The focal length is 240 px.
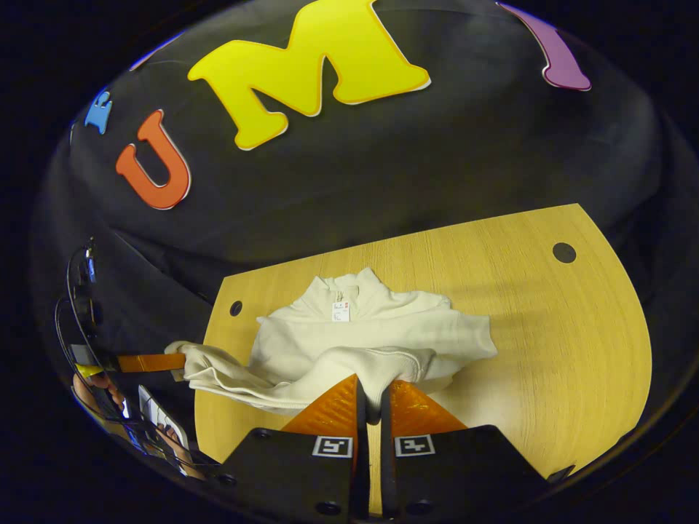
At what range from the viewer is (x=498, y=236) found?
1.435 ft

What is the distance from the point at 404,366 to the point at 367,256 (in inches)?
17.10

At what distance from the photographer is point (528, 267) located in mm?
364

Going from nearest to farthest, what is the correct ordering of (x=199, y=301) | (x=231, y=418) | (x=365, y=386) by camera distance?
(x=365, y=386) → (x=231, y=418) → (x=199, y=301)

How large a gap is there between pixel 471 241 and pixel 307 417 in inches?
19.40

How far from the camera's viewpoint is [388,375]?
0.124 meters

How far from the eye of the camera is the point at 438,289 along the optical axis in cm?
42.4

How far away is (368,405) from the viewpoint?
0.106 m

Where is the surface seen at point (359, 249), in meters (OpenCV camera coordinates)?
(0.025, -0.036, 0.584)

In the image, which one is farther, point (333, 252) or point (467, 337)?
point (333, 252)

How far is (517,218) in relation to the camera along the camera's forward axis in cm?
44.2

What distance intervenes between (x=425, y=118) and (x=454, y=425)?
42.9 centimetres

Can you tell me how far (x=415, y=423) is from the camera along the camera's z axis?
3.03 inches

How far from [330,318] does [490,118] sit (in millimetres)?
537

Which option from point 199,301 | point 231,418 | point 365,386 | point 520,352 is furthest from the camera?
point 199,301

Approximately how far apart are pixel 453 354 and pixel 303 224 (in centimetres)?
43.9

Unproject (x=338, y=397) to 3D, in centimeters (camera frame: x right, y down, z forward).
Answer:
(-0.8, 8.3, 10.6)

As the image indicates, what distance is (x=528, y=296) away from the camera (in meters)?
0.329

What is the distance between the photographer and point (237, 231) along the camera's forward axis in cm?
54.6

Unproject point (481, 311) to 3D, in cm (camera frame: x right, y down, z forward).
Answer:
(23.4, 9.9, 35.8)

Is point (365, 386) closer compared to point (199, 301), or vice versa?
point (365, 386)

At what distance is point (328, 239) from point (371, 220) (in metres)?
0.126

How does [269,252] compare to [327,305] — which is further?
[269,252]
